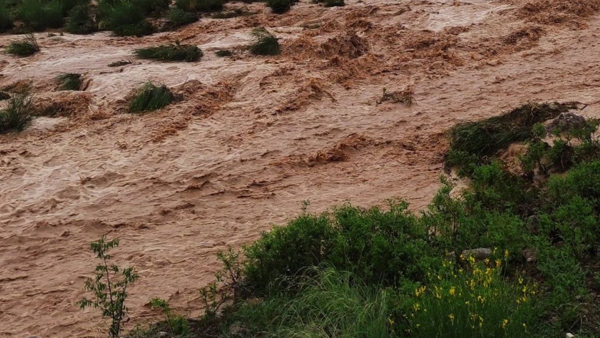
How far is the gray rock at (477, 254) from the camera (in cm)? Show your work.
Endpoints: (461, 253), (493, 253)
Physical span ≈ 22.7 cm
Apparent span = 493 - 461 = 32 px
Focal length ≈ 800 px
Distance = focal length × physical span / apparent span = 800 × 22.7 / 32 = 567.5 cm
